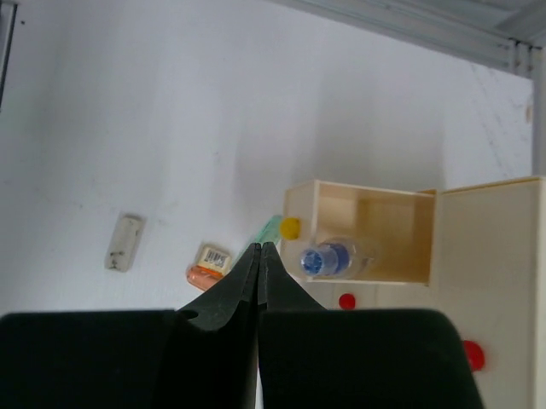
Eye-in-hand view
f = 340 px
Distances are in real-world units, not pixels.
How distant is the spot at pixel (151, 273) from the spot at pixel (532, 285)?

Just about 31.7 centimetres.

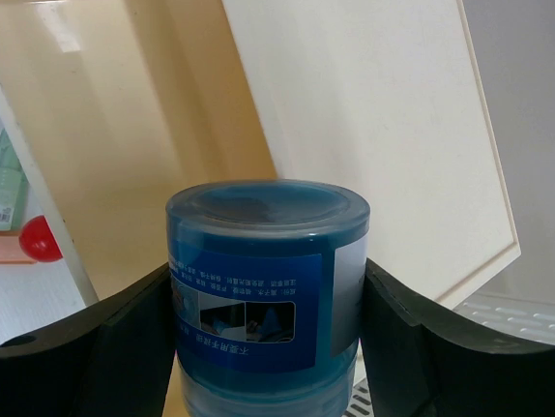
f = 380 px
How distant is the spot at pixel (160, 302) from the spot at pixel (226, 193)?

Just about 4.2 centimetres.

